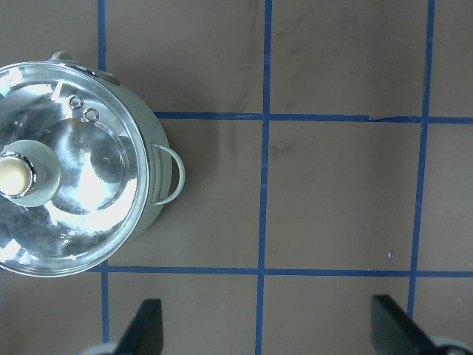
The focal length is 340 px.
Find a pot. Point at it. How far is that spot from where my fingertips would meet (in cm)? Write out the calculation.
Where the fingertips would meet: pixel (264, 303), depth: about 16.0 cm
Pot: pixel (86, 163), depth: about 40.6 cm
Forward = object depth - fingertip depth = 40.6 - 16.0 = 24.6 cm
Right of the fingertips: about -19.5 cm
Down from the fingertips: about -7.4 cm
Total distance = sqrt(forward^2 + right^2 + down^2) = sqrt(24.6^2 + (-19.5)^2 + (-7.4)^2) = 32.3 cm
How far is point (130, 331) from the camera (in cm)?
11.6
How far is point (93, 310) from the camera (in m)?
0.541
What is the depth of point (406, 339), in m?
0.114
